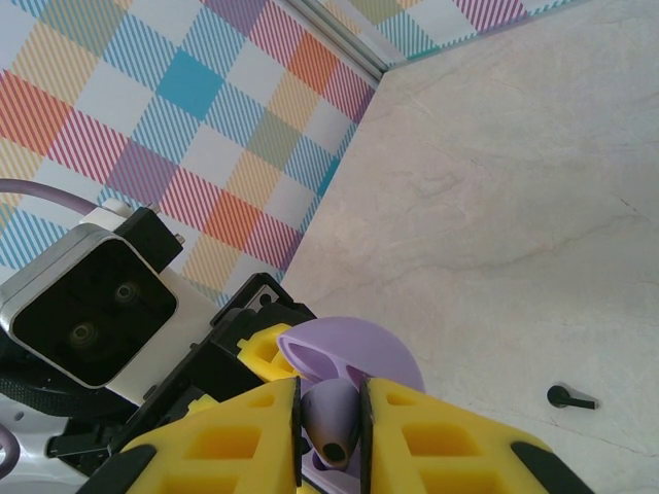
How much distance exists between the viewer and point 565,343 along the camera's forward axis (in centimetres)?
32.9

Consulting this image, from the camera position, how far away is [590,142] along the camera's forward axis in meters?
0.39

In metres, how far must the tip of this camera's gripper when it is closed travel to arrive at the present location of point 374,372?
0.01

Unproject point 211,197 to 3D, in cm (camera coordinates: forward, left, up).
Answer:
(73.9, 20.7, 9.4)

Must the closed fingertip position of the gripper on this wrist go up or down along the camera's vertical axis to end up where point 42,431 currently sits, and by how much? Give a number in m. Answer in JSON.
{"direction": "down", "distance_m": 0.082}

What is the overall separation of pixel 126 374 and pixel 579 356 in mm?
324

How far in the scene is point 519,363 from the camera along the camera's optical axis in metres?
0.35

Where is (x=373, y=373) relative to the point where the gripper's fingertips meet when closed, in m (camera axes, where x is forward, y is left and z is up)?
(0.008, -0.011, 0.004)

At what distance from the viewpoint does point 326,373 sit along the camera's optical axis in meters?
0.11

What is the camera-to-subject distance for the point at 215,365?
15.7 cm

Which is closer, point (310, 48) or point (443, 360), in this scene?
point (443, 360)

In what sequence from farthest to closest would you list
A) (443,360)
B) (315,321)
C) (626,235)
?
(443,360), (626,235), (315,321)

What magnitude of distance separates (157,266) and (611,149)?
40.4 centimetres

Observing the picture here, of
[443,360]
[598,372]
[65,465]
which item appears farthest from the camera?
[443,360]

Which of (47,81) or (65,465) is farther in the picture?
(47,81)

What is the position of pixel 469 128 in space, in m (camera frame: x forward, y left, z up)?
(0.537, -0.192, 0.160)

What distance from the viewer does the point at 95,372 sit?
5.33 inches

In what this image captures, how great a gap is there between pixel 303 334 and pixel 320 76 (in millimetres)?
789

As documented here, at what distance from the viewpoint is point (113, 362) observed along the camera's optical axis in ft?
0.46

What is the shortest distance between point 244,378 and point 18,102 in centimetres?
64.4

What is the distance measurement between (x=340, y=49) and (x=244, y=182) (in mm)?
335

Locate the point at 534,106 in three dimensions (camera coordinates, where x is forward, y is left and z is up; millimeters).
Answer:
(462, -242, 164)

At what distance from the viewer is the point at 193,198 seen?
2.372ft

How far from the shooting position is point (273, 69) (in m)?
0.76

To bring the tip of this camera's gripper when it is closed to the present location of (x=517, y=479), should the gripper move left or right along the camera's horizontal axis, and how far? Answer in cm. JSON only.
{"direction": "right", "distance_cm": 2.4}

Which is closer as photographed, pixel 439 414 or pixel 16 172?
pixel 439 414

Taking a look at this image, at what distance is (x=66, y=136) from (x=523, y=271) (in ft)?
2.16
